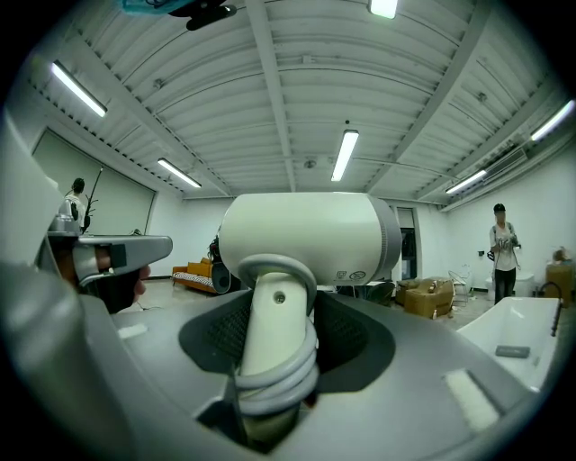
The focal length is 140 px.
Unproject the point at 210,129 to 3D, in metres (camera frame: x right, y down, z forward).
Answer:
(-1.287, -1.592, 1.780)

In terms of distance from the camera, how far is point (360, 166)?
2.56 m

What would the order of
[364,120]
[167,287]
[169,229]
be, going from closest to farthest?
[364,120] → [167,287] → [169,229]

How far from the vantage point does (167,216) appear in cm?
370.5

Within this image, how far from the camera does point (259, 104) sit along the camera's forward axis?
143.9 centimetres

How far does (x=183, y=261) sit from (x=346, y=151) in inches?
213.53

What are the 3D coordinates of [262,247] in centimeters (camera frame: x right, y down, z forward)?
(-1.7, 1.4, 8.6)

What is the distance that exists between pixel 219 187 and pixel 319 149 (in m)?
2.80

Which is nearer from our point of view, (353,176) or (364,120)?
(364,120)

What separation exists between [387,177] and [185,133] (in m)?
4.29

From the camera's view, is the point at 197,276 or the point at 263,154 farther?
the point at 197,276

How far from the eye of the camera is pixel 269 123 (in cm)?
175.5

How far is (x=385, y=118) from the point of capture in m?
1.38

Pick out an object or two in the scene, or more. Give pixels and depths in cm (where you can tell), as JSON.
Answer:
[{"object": "handle", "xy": [273, 356]}, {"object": "barrel", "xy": [310, 237], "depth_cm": 8.4}]

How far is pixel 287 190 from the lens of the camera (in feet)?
12.47

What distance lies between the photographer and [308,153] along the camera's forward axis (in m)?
2.38

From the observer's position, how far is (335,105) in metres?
1.38

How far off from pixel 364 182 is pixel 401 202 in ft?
5.18
